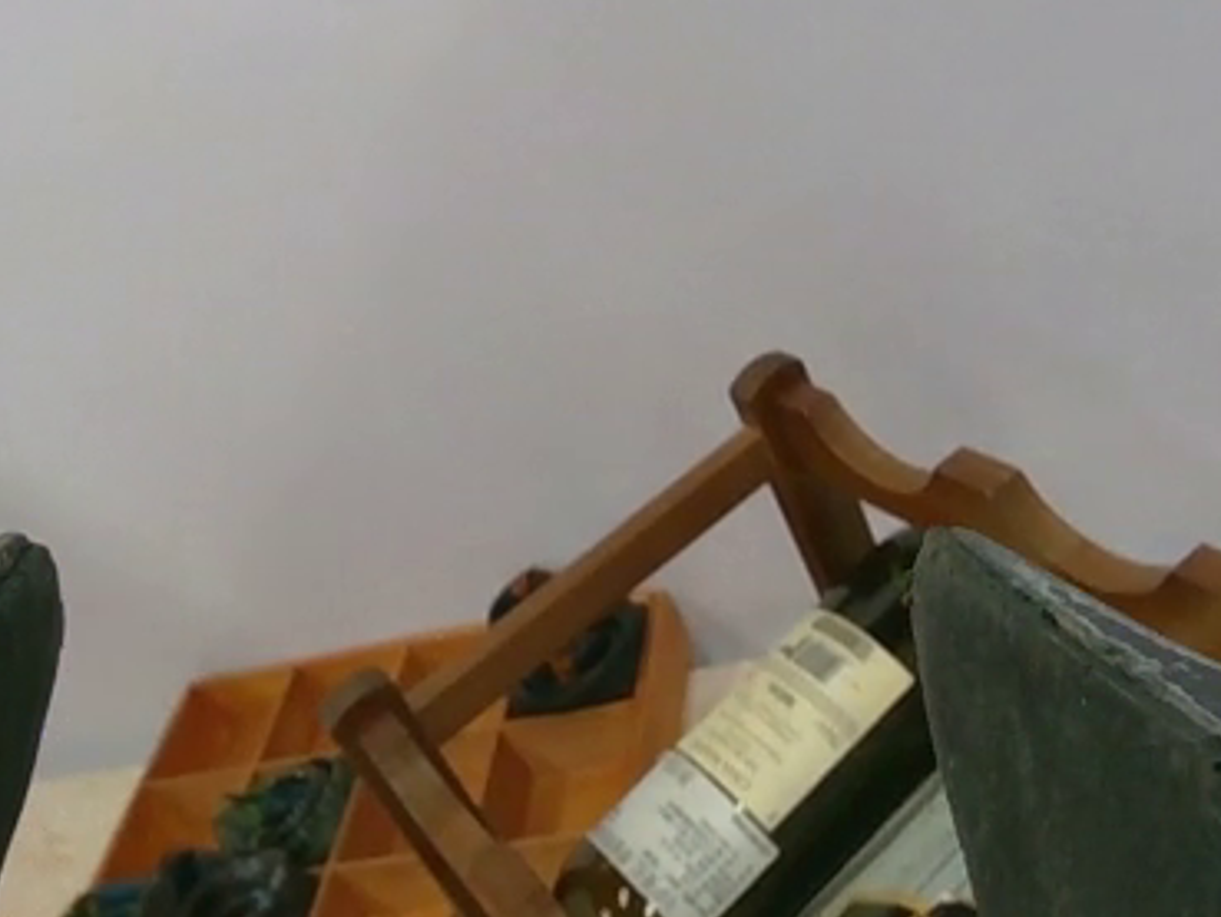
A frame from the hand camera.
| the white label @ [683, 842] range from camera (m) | 0.506 |
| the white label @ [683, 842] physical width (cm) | 5.2 |
